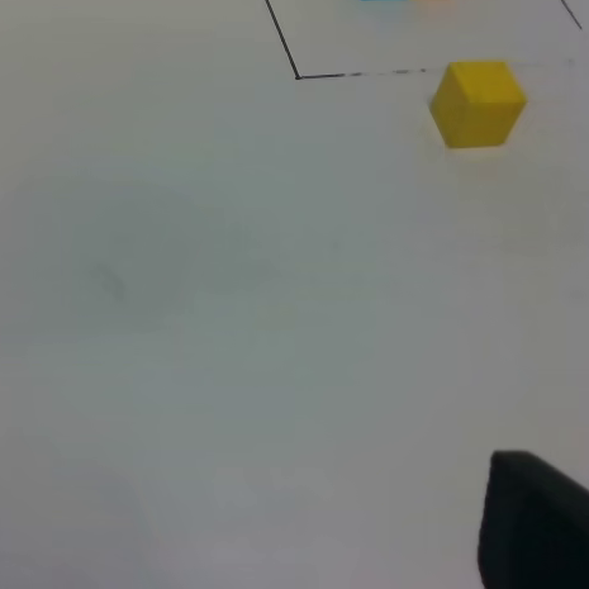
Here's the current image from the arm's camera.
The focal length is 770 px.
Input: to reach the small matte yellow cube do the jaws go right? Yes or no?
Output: yes
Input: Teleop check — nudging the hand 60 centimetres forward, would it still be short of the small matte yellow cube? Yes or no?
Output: no
